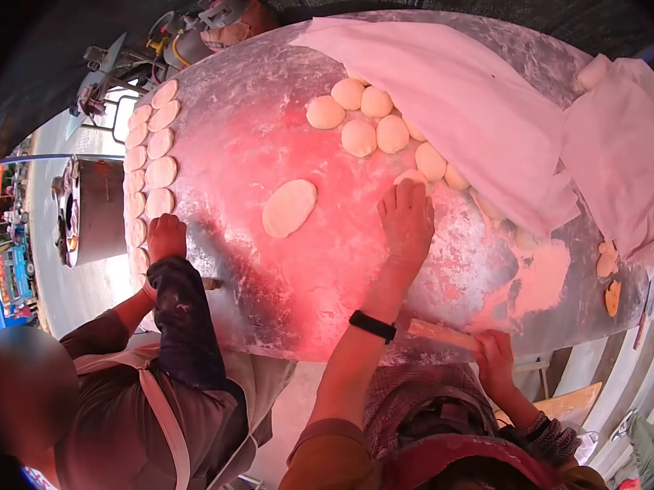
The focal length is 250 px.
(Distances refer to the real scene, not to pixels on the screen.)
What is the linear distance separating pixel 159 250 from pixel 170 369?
0.26m

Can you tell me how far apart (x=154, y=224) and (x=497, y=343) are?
2.377 feet

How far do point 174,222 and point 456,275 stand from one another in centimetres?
59.3

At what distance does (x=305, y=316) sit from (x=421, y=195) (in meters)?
0.32

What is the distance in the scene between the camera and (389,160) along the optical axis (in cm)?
43.1

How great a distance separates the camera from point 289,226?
482mm

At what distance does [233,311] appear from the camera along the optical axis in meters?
0.54

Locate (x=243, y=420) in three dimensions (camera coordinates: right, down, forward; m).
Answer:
(-0.210, 0.414, 0.470)

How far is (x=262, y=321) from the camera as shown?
0.52m

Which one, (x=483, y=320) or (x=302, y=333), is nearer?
(x=483, y=320)

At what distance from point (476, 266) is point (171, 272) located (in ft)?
1.87

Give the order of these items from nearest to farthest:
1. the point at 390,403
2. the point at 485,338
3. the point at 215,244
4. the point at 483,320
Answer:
the point at 485,338
the point at 483,320
the point at 390,403
the point at 215,244

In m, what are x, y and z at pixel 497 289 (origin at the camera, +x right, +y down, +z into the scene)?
(0.322, 0.082, 0.391)

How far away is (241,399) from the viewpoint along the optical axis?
1.610 ft

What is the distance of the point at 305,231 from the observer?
480 millimetres

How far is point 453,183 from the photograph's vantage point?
389mm

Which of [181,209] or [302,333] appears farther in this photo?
[181,209]

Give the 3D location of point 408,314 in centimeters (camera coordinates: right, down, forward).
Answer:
(15.1, 12.9, 43.8)

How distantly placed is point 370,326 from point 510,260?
0.30 m

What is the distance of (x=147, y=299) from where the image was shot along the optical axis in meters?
0.54

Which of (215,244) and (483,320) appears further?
(215,244)

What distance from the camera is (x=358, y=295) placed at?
0.46 m

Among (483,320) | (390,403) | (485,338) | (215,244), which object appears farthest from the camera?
(215,244)
